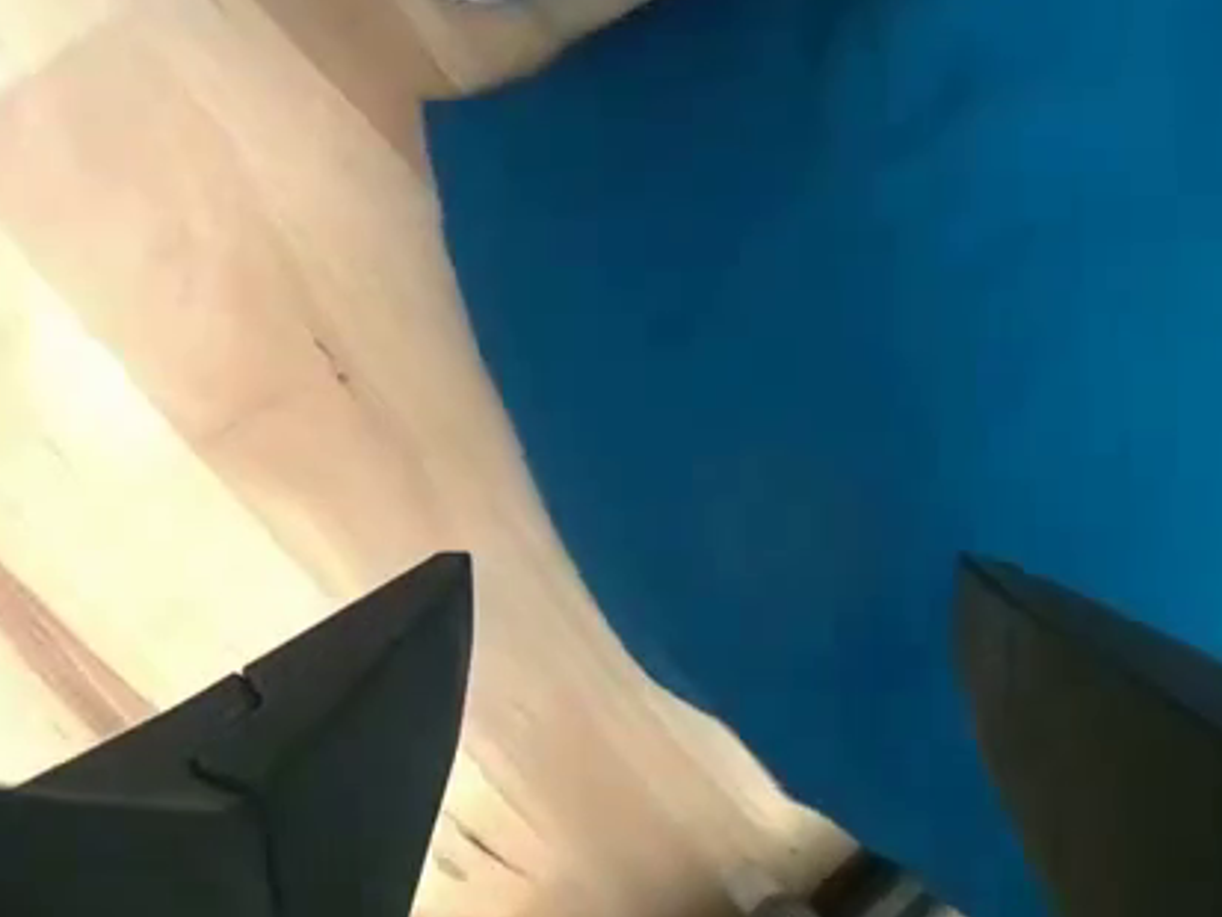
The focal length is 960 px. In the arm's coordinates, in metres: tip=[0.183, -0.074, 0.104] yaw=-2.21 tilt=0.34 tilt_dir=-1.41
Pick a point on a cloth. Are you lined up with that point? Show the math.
Cloth: at (865, 214)
Spot straight below the gripper: (558, 443)
Error right in the picture ~ 0.049 m
Error up in the picture ~ 0.050 m
Picture right, in the arm's axes = (cos(yaw), sin(yaw)) = (cos(-2.21), sin(-2.21)) = (-0.597, -0.803)
Picture up, in the arm's axes = (-sin(yaw), cos(yaw)) = (0.803, -0.597)
Move = error right * picture right + error up * picture up = 0.049 * (-0.597, -0.803) + 0.050 * (0.803, -0.597) = (0.011, -0.069) m
Goal = tip + move = (0.183, -0.074) + (0.011, -0.069) = (0.194, -0.143) m
Length of the move = sqrt(0.011**2 + (-0.069)**2) = 0.070 m
Lined up (within 0.02 m)? 0.070 >= 0.02, so no
